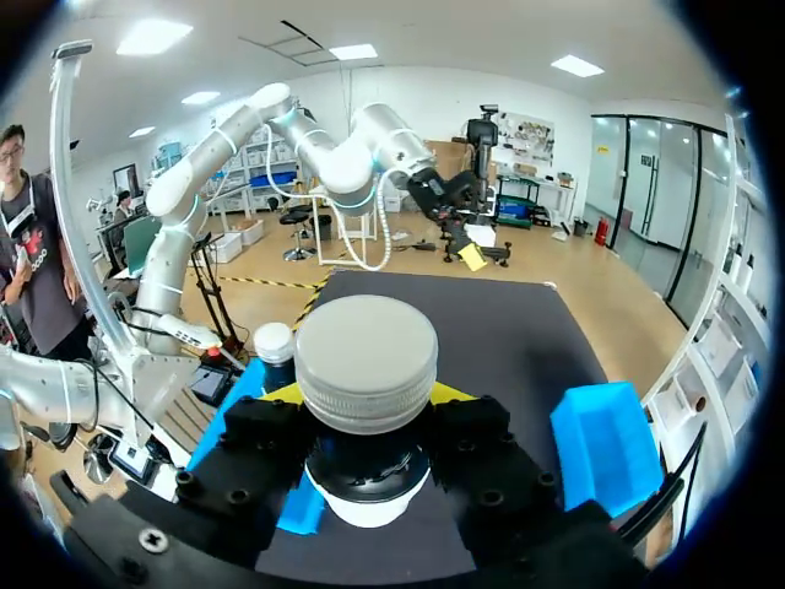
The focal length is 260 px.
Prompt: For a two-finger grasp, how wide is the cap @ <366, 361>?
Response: Close to 40 mm.

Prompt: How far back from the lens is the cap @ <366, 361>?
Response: 69 mm, roughly.

